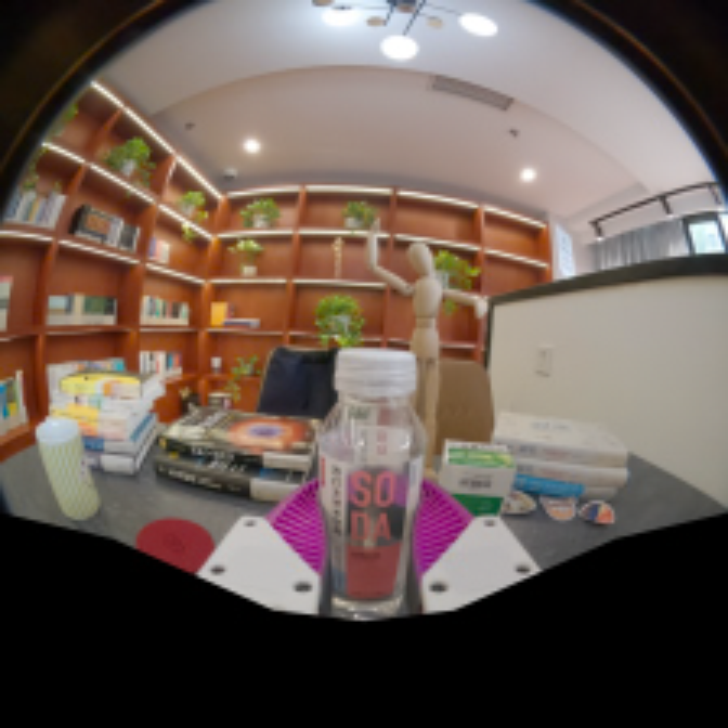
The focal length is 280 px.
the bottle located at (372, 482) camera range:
9 cm
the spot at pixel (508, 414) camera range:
46 cm
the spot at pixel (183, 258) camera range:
203 cm
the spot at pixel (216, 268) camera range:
225 cm
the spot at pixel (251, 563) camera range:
6 cm
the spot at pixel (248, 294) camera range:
234 cm
